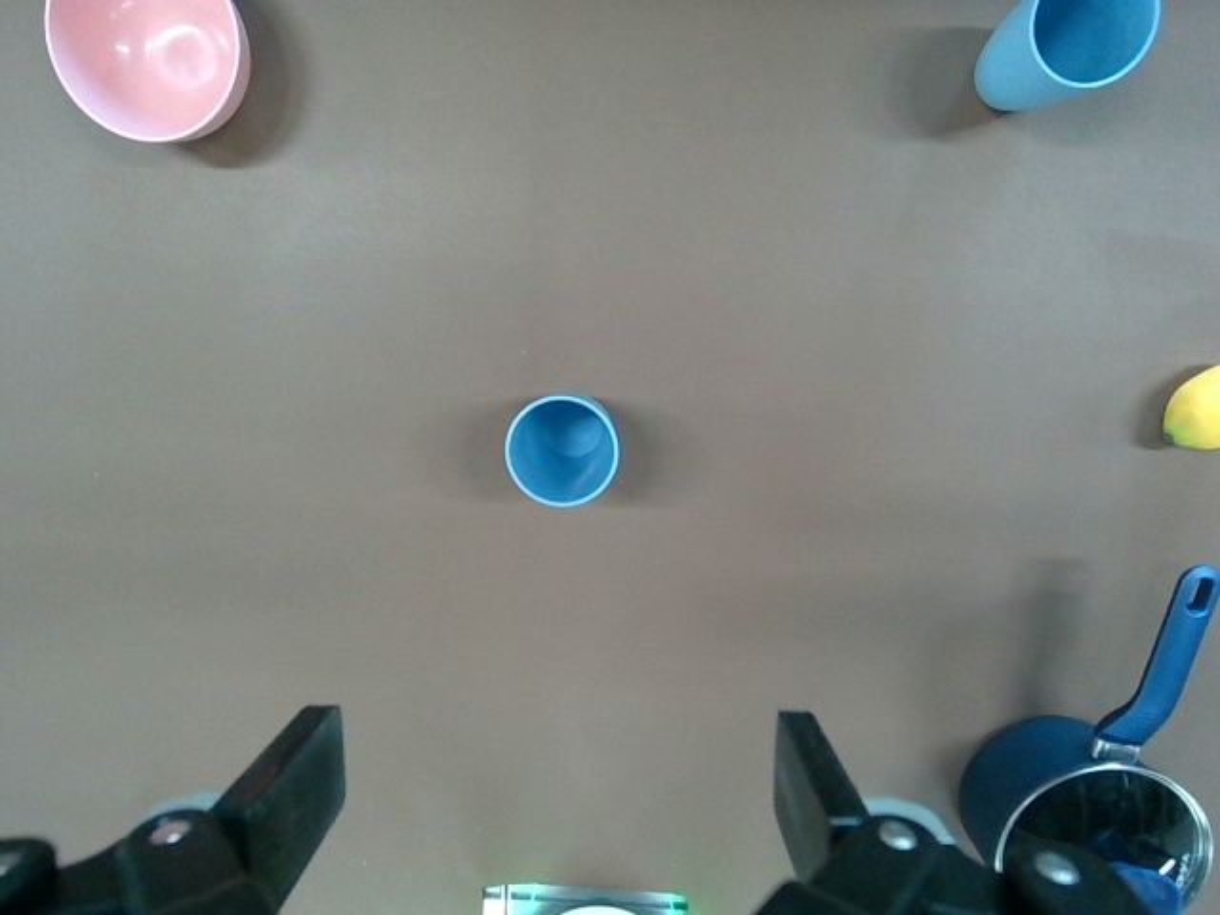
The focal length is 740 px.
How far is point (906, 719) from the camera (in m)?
0.664
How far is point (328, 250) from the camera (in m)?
0.589
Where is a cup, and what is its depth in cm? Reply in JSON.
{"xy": [1032, 75], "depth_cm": 48.2}
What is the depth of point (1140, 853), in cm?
61.9
